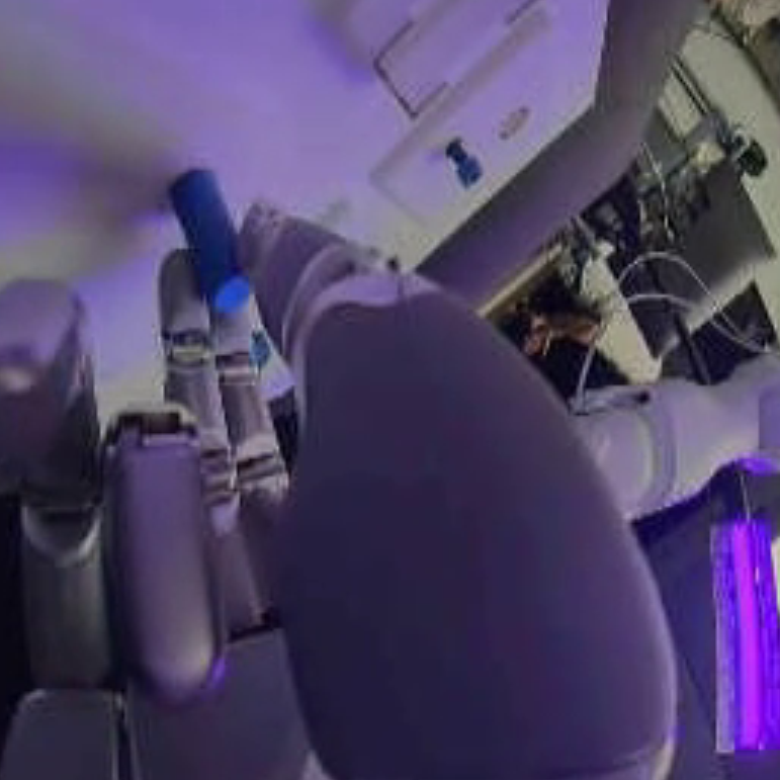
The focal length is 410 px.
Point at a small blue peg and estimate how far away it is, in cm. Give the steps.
Location: (204, 226)
Edges: (187, 171), (233, 312)
Size in the image = √((233 − 187)² + (312 − 171)²) = 148 px
Physical size ≈ 4.2 cm
Distance from the camera = focal length × physical size ÷ size in the image = 410 × 4.2 ÷ 148 = 11.6 cm
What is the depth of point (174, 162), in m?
0.12
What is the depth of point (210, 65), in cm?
10.2
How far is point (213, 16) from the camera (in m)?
0.09
